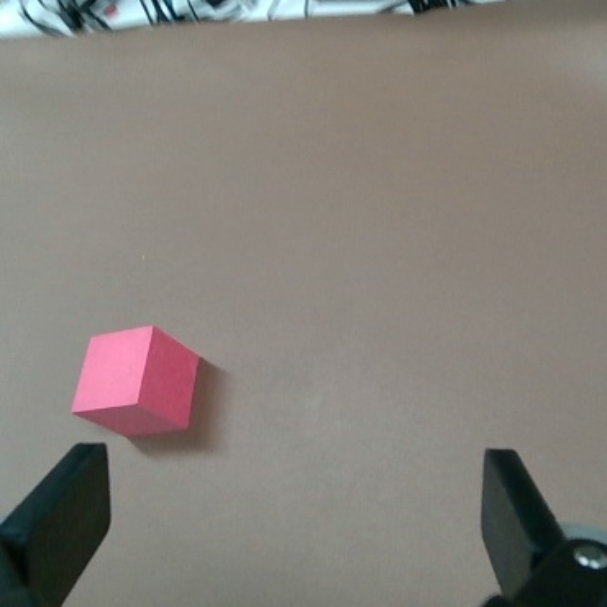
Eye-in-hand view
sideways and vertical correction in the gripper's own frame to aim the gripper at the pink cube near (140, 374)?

left: 12.4 centimeters; down: 5.1 centimeters

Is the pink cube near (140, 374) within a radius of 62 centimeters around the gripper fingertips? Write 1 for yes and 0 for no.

1

